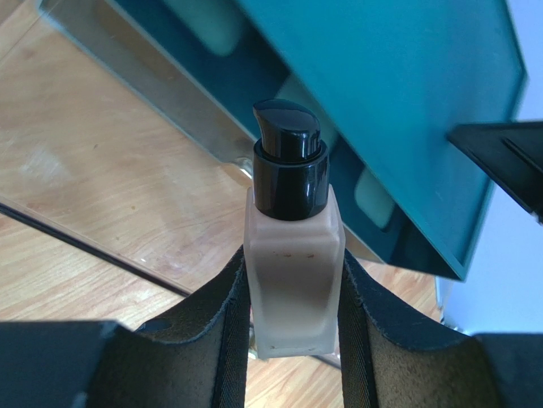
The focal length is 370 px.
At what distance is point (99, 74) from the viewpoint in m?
0.261

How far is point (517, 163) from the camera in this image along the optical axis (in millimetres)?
231

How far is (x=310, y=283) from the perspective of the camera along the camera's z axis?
0.400ft

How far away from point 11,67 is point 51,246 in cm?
11.2

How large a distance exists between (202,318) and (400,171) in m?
0.180

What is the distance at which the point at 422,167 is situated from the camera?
0.243 m

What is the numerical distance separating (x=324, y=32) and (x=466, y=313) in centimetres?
67.3

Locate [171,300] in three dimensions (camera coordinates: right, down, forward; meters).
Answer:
(-0.081, 0.079, 0.306)

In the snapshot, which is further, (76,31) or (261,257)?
(76,31)

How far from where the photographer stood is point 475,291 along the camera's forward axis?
63.3cm

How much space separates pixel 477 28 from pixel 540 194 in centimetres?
14.6

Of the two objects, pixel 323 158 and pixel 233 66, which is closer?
pixel 323 158

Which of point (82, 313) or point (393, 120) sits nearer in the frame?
point (393, 120)

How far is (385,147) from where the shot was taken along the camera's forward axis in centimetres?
21.4

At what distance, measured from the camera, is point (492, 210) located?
21.32 inches

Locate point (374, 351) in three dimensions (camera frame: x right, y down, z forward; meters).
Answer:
(0.020, 0.029, 0.071)

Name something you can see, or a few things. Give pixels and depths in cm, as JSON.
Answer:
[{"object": "beige foundation bottle", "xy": [294, 280], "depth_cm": 12.1}]

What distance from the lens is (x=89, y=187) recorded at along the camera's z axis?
0.262 meters
